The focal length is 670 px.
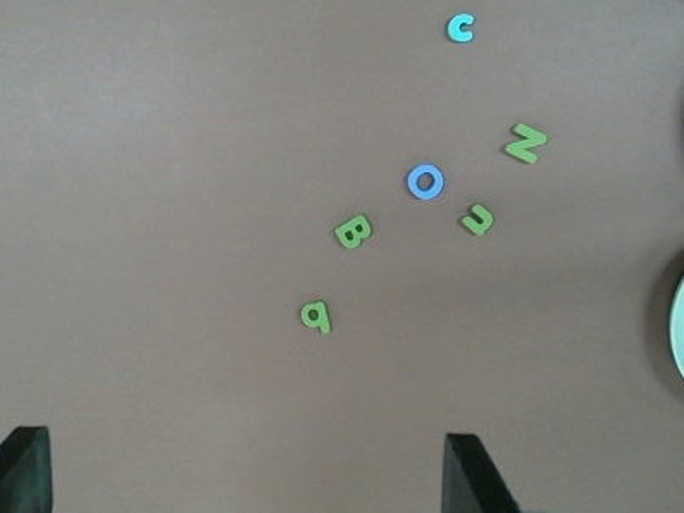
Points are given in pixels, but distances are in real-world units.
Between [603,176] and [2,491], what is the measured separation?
2.082ft

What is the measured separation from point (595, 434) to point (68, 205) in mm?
575

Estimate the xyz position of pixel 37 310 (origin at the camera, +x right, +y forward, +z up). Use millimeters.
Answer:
(-302, 644, -54)

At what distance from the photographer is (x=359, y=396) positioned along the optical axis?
0.684 metres

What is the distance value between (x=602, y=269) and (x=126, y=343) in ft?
1.559

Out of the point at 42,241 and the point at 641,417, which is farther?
the point at 641,417

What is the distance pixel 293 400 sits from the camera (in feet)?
2.230

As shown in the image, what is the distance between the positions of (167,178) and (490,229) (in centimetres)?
31.6

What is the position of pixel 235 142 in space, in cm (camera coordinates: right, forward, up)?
(-10.2, 62.8, 11.0)

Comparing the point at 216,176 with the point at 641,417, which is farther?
the point at 641,417

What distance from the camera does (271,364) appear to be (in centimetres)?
67.1

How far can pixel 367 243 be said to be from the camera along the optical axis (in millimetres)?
655

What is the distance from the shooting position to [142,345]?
65.8 cm

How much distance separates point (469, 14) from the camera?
0.621 m

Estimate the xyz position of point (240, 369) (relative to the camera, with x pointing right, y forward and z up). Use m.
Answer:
(-0.102, 0.670, -0.112)

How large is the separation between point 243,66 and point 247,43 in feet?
0.069

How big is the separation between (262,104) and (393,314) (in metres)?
0.241

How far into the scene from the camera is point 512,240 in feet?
2.183

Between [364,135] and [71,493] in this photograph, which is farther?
[71,493]

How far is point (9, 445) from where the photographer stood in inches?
5.38

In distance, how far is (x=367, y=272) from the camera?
2.167 ft
